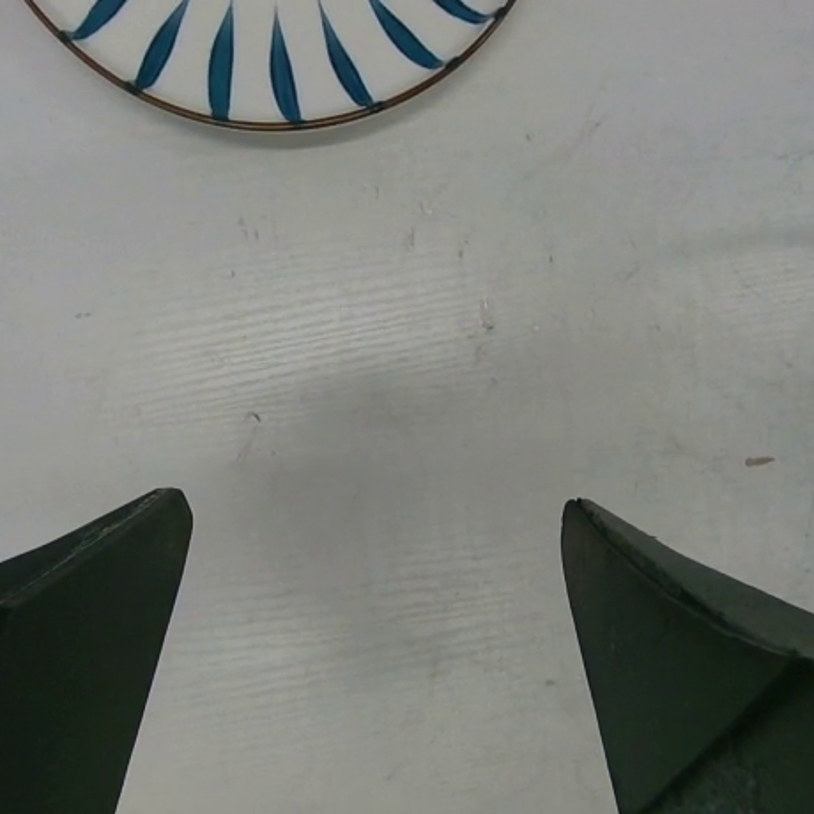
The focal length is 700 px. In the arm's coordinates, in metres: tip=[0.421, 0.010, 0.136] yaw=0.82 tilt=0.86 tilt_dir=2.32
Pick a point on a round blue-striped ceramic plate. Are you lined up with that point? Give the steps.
Round blue-striped ceramic plate: at (236, 62)
Going straight down, the gripper lands at: (362, 467)
Error right in the image ~ -0.047 m
Error up in the image ~ 0.145 m
Image right, in the arm's axes = (cos(yaw), sin(yaw)) = (cos(0.82), sin(0.82)) = (0.682, 0.731)
Image up, in the arm's axes = (-sin(yaw), cos(yaw)) = (-0.731, 0.682)
Move = error right * image right + error up * image up = -0.047 * (0.682, 0.731) + 0.145 * (-0.731, 0.682) = (-0.138, 0.065) m
Goal = tip + move = (0.421, 0.010) + (-0.138, 0.065) = (0.283, 0.075) m
Distance to move = sqrt((-0.138)**2 + 0.065**2) = 0.153 m
Lined up (within 0.02 m)? 0.153 >= 0.02, so no
